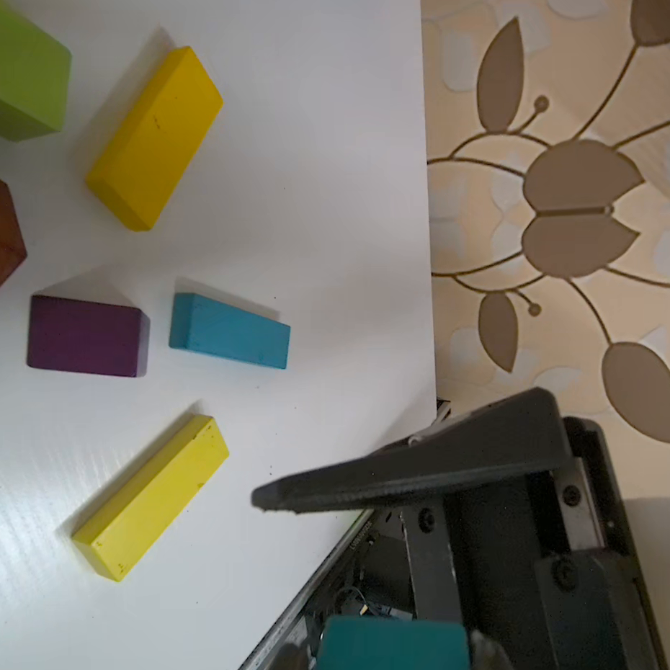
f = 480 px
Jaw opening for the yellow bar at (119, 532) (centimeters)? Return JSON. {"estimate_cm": 3.1}
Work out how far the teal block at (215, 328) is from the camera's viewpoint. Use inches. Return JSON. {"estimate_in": 10.9}
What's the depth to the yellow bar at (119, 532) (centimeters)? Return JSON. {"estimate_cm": 23.3}
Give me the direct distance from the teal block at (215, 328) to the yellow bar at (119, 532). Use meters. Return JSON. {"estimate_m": 0.111}
